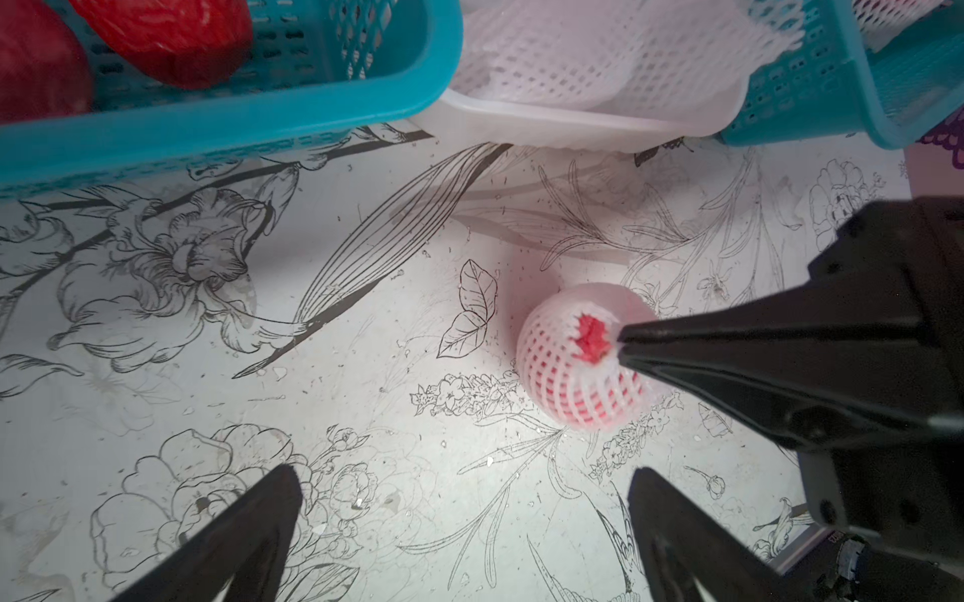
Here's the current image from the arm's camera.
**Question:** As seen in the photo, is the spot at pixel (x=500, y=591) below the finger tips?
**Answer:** yes

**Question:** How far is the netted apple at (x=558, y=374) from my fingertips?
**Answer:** 9.7 centimeters

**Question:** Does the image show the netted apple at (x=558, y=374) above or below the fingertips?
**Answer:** above

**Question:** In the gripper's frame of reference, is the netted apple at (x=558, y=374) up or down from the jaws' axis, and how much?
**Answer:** 2.7 centimeters down

